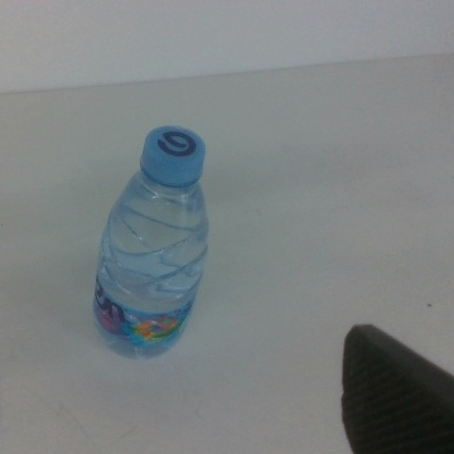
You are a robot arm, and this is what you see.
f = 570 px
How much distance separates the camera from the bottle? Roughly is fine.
298 mm
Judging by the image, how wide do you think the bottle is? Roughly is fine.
63 mm
